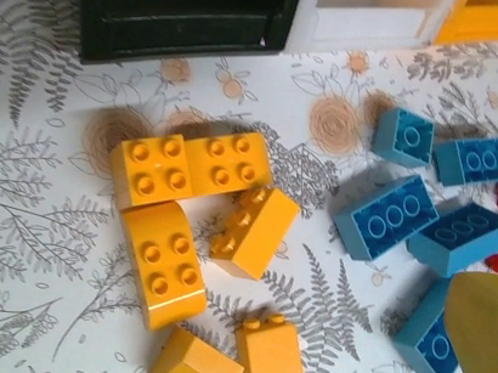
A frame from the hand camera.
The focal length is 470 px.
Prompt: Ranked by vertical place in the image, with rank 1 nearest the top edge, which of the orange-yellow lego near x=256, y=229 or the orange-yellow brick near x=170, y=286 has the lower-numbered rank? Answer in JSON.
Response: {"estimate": "the orange-yellow lego"}

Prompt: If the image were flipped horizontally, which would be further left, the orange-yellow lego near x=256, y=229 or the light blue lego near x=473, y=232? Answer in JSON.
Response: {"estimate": "the light blue lego"}

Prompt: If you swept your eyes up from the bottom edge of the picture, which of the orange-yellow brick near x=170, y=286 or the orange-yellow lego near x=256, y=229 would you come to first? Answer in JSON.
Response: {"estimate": "the orange-yellow brick"}

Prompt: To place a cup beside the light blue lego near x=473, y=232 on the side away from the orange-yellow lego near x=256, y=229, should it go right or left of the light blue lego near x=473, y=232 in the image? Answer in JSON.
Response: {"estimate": "right"}

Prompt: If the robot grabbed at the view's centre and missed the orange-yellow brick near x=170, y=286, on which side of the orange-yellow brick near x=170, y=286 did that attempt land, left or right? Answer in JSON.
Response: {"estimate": "right"}

